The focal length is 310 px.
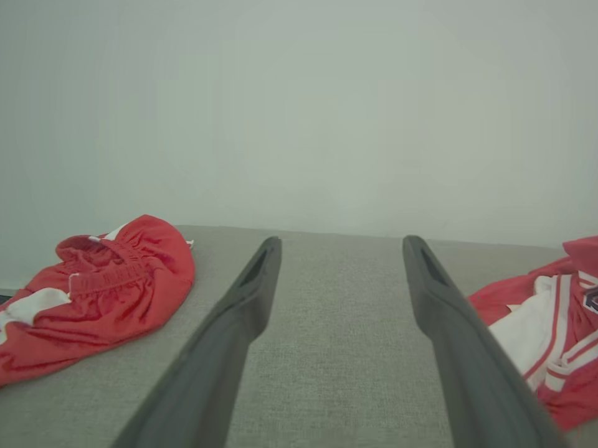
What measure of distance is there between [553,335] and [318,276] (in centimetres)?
24.3

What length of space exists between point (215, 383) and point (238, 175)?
617mm

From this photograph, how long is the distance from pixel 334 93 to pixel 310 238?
0.304 metres

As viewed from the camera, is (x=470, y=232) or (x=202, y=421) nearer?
(x=202, y=421)

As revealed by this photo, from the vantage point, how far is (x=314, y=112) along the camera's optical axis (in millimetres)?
600

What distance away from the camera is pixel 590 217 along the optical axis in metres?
0.591

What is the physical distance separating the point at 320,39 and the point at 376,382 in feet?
1.872

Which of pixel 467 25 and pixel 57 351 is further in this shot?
pixel 467 25

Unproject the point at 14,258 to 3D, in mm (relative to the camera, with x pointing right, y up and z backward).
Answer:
(-682, -84, -776)

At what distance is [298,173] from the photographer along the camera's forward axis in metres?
0.642

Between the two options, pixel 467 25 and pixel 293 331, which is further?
pixel 467 25

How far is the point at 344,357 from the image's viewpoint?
0.251 metres

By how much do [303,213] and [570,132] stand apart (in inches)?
22.92

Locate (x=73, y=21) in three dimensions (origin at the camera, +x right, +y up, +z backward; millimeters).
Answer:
(-414, 373, -594)

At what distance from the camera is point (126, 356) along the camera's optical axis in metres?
0.263

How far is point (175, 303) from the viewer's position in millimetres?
312

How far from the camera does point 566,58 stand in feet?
1.671

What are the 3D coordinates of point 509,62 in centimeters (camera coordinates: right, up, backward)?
(39.9, 31.0, -52.7)

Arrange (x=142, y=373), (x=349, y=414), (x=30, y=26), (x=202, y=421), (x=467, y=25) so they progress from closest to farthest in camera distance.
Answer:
(x=202, y=421) < (x=349, y=414) < (x=142, y=373) < (x=467, y=25) < (x=30, y=26)

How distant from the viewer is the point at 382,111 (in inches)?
22.99

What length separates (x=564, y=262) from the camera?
28.4 cm

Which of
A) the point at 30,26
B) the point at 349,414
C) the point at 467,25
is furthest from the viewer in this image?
the point at 30,26

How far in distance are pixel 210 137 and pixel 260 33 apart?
216 mm
